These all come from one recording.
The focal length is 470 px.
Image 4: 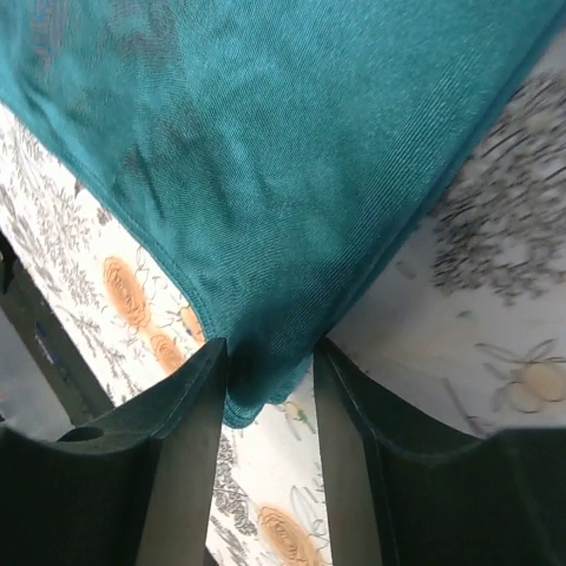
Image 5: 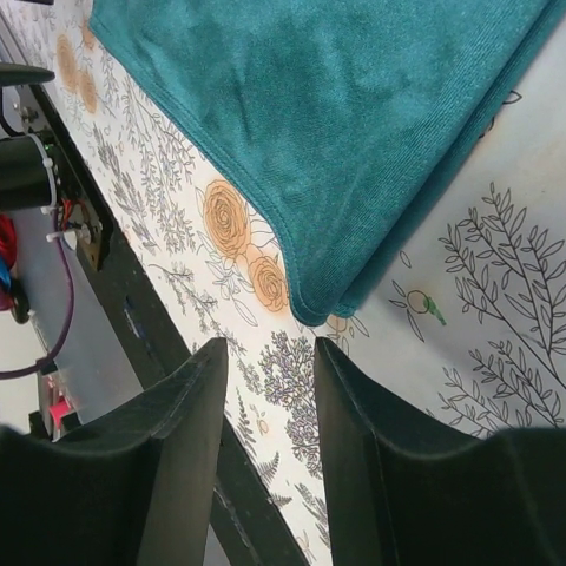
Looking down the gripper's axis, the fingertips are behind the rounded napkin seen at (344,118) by 2 in.
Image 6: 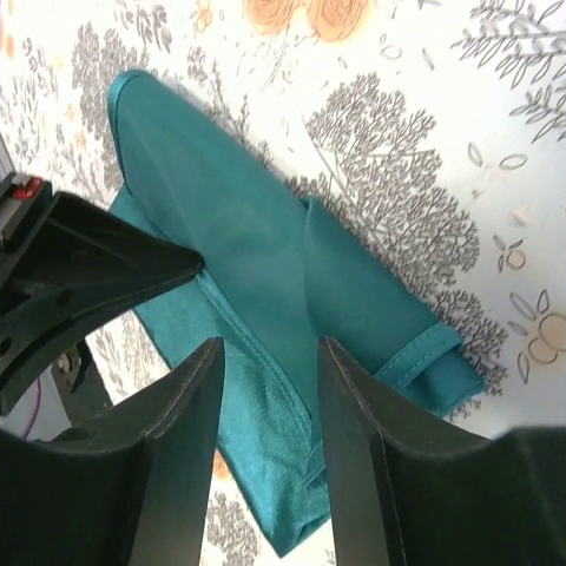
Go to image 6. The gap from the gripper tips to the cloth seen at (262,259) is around 3 in.
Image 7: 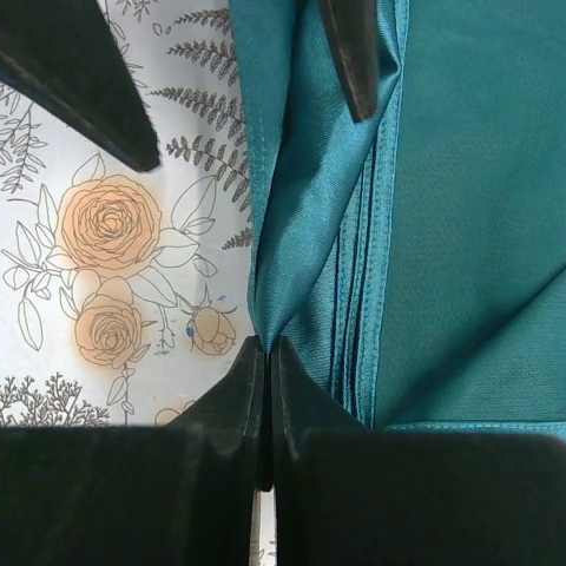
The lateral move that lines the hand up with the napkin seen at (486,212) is 3 in right.
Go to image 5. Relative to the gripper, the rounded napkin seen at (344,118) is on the right.
